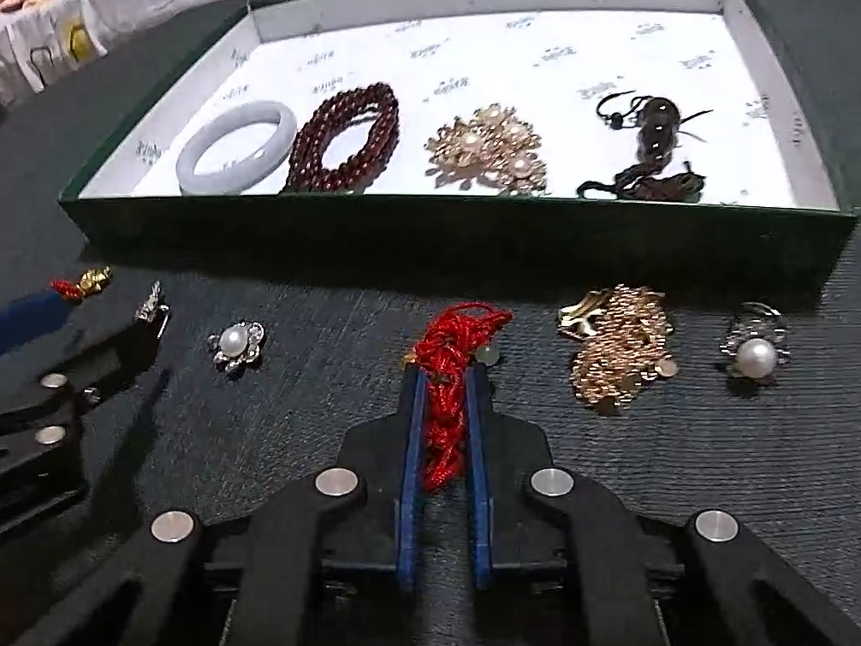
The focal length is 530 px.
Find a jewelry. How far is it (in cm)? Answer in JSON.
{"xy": [490, 151], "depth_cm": 20.5}
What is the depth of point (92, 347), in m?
0.137
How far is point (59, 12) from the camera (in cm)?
72.7
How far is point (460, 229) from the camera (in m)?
0.157
